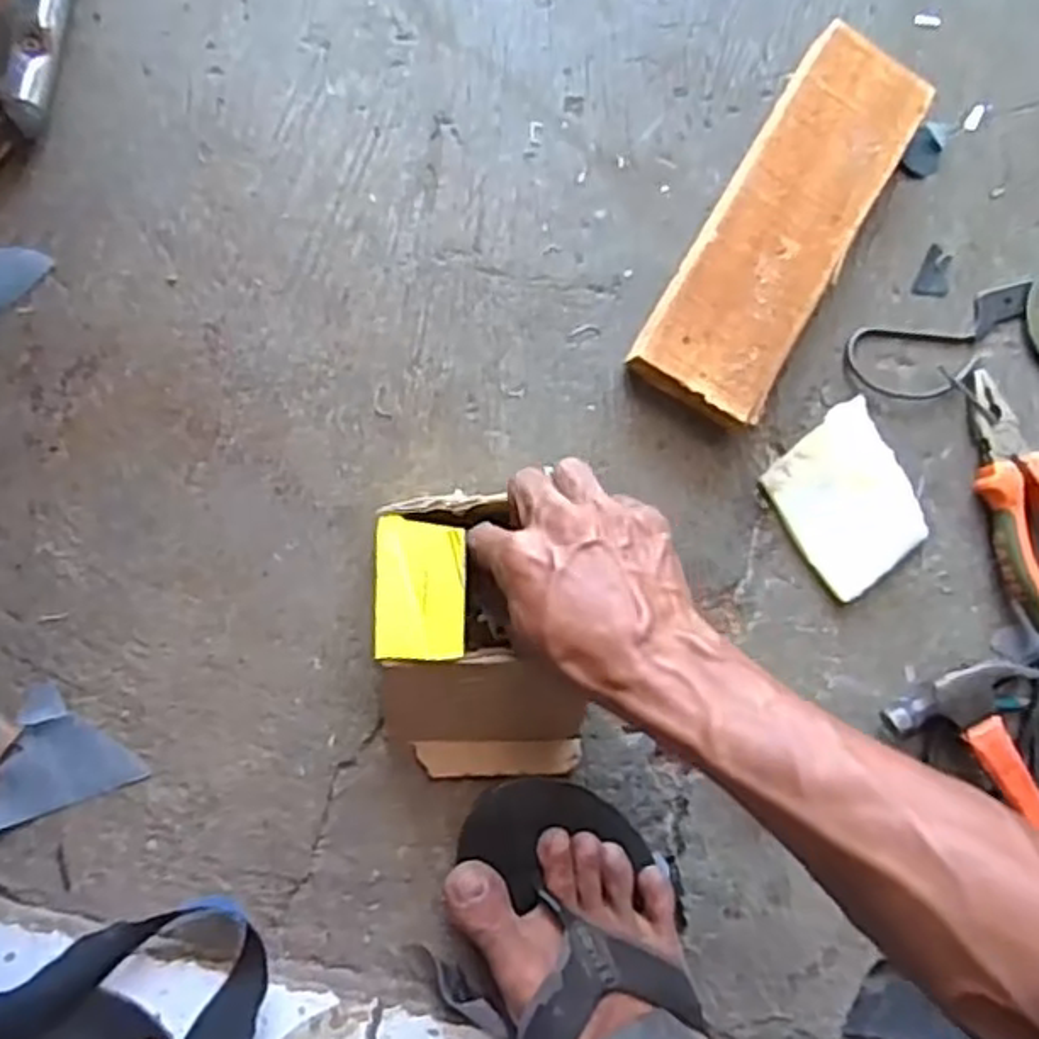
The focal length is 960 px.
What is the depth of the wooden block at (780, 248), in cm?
57.4
